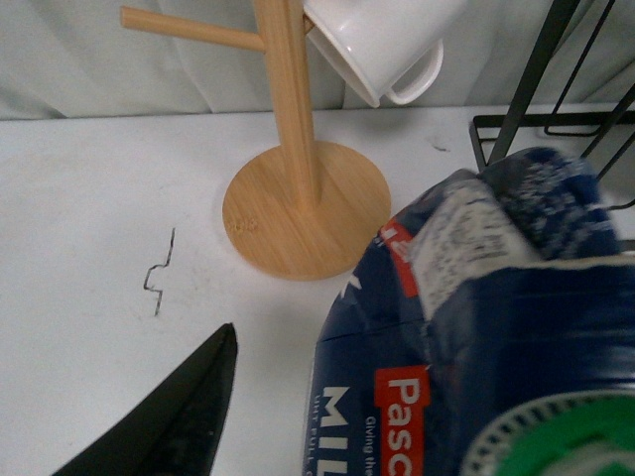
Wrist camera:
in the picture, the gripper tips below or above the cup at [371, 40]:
below
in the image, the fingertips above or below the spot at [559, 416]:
above
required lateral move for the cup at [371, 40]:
right
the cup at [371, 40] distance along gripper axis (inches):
5
